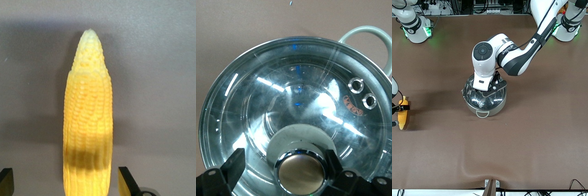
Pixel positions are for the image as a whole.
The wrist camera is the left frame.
Input: In 3D, how far are the fingertips from the corn near [89, 131] (inches)? Answer in a sentence.
Output: The separation between the fingertips and the corn near [89, 131] measures 1.8 inches.
